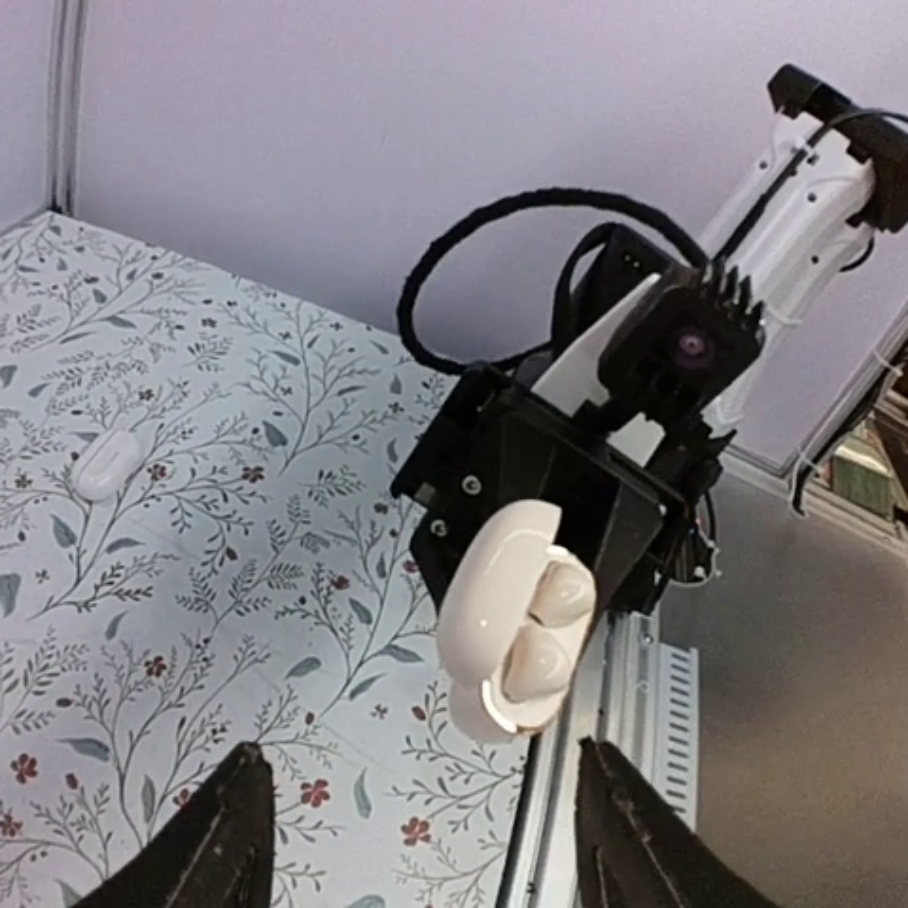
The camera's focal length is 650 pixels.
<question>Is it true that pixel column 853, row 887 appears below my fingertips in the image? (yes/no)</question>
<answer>Yes</answer>
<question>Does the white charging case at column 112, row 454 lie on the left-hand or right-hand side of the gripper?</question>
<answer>Left</answer>
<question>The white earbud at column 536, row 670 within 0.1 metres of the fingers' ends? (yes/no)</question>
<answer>Yes</answer>
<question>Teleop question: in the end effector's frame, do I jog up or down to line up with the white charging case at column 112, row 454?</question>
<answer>Down</answer>
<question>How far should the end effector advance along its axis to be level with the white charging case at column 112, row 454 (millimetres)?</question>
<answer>326 millimetres</answer>
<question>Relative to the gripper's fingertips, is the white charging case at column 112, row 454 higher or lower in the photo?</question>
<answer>Higher</answer>
